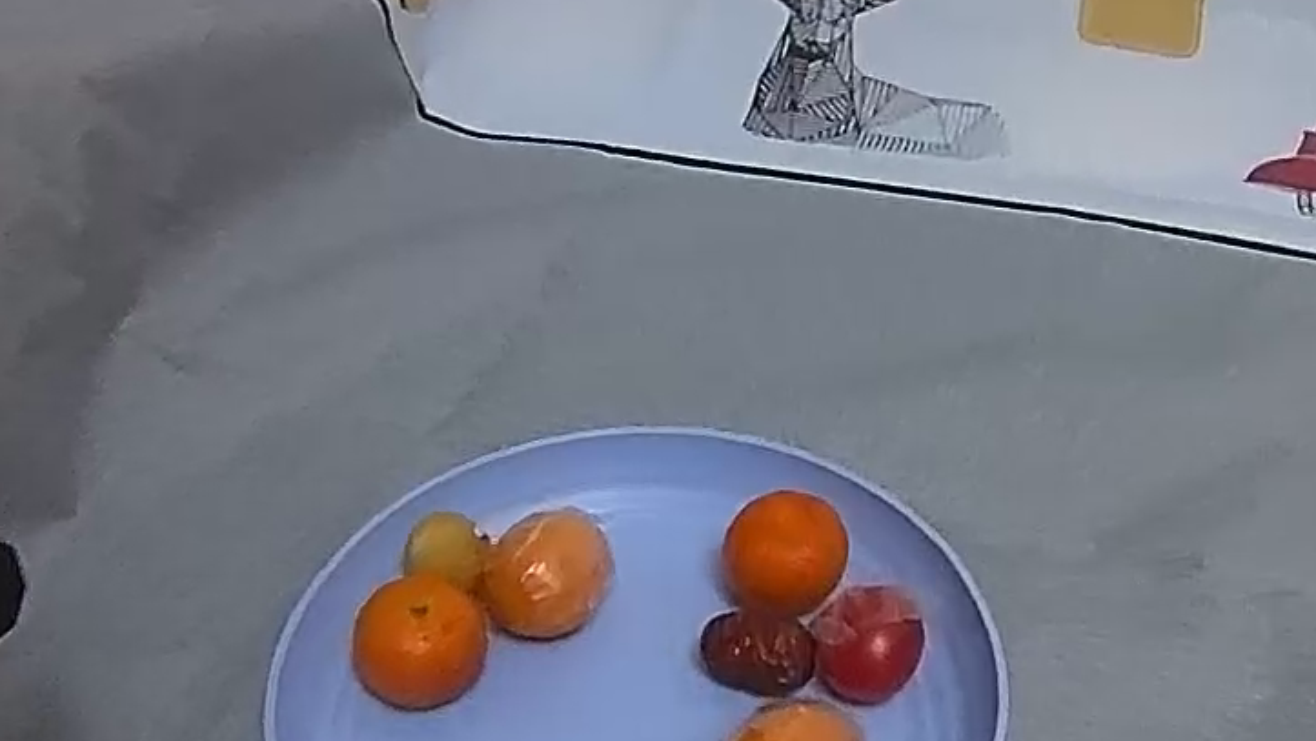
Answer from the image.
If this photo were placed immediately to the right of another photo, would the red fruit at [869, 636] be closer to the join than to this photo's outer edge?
no

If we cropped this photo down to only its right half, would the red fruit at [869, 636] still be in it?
yes

